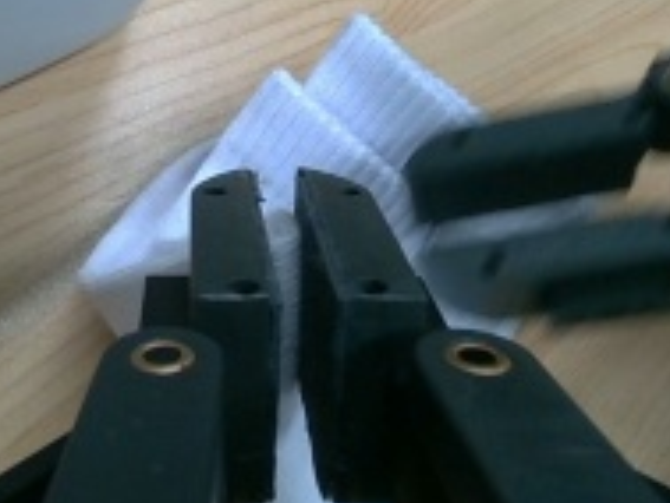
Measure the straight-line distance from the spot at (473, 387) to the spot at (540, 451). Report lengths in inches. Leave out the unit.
0.4
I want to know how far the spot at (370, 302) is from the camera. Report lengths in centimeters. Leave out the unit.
8.6
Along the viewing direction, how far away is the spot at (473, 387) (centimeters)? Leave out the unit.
7.6
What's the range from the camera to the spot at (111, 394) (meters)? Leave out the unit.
0.070
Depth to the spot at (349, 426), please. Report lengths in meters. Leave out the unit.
0.091
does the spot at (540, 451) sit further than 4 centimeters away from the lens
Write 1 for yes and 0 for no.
1
